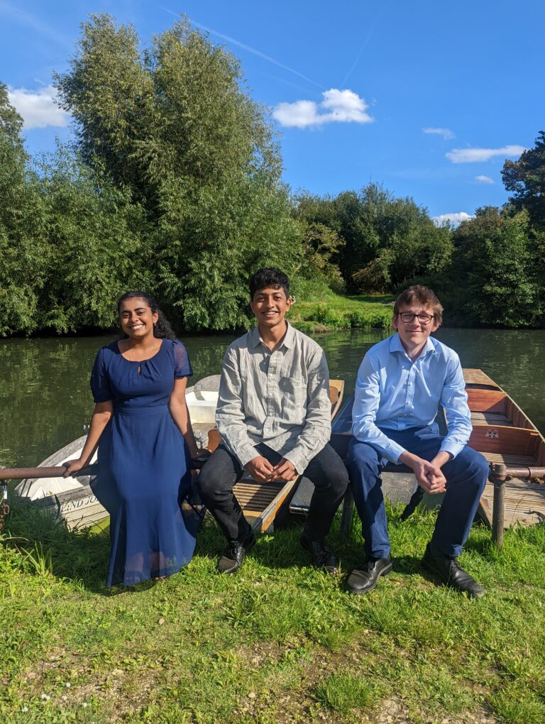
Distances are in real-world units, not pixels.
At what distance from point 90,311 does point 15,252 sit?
11.1 ft

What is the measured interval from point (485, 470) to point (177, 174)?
2067cm

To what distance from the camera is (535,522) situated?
3.66 meters

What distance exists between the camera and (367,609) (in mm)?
2383

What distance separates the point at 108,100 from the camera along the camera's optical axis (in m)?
20.0

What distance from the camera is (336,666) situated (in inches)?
80.9

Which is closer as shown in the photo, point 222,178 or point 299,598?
point 299,598

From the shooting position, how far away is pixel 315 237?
34781 mm

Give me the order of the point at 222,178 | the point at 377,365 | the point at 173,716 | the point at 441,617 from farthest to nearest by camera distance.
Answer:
1. the point at 222,178
2. the point at 377,365
3. the point at 441,617
4. the point at 173,716

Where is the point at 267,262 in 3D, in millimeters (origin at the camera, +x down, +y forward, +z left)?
(-4204, 20641, 224)

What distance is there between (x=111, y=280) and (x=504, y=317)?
1872cm

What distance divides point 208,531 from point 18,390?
10.3 metres

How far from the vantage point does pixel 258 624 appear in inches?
90.7

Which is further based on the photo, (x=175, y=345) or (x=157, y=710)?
(x=175, y=345)

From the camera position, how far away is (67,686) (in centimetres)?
195

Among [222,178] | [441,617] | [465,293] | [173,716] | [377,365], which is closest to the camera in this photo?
[173,716]

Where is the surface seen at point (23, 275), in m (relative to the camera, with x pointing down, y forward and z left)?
(-3.29, 18.50, 9.43)

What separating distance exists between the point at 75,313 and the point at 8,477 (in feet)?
60.6

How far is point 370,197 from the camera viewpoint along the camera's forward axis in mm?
38406

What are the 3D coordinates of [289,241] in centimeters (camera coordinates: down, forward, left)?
(-534, 2172, -74)

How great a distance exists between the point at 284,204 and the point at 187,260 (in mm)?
5022

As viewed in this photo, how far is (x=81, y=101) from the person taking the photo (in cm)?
2098

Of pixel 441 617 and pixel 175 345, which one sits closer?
pixel 441 617
